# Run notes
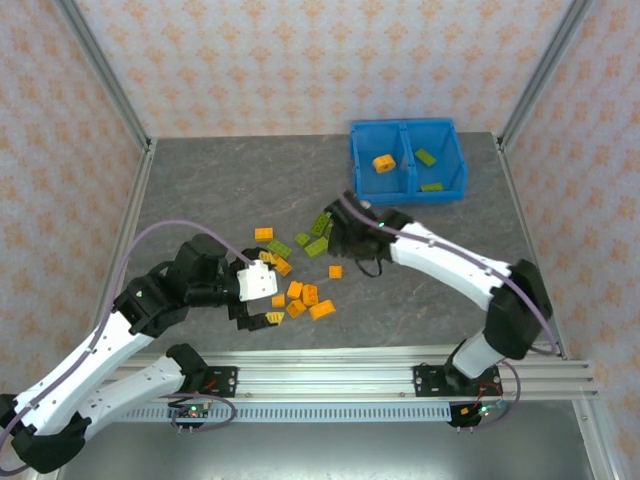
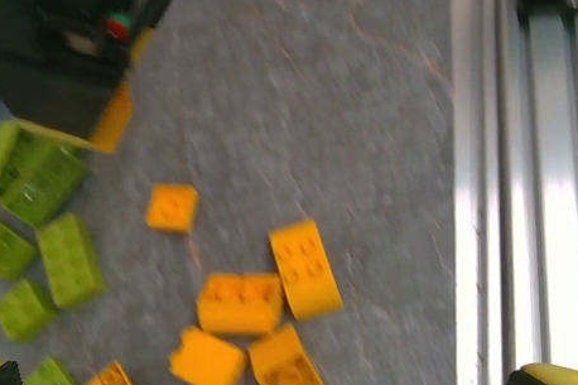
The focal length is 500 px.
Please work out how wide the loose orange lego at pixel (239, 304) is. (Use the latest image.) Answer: 2.1 inches
